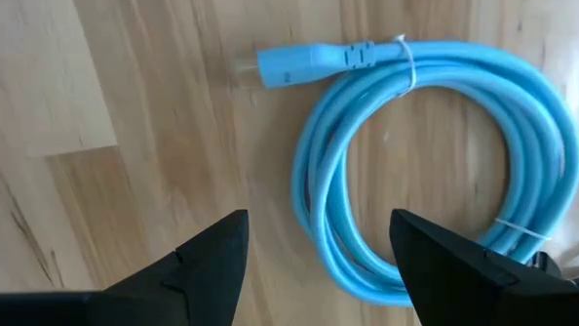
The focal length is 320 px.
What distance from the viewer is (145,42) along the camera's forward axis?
13.1 cm

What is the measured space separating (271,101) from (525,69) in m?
0.109

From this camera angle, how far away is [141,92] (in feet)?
0.447

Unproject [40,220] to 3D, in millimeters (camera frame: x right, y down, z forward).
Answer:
(-115, 26, 146)

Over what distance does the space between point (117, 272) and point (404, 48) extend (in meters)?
0.167

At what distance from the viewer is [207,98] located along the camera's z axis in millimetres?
139

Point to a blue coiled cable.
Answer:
(435, 167)

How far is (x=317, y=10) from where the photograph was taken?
0.135 meters

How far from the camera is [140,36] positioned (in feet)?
0.429

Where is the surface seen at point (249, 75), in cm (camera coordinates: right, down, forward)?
(-1.8, -3.8, 13.9)

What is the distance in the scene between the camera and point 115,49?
0.131 metres

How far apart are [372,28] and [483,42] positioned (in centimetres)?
5.4

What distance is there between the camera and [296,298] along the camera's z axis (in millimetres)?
170

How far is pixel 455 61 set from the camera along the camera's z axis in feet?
0.428

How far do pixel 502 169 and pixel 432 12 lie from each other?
0.088 m

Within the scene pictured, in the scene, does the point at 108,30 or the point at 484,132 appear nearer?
the point at 108,30

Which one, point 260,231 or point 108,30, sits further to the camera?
point 260,231
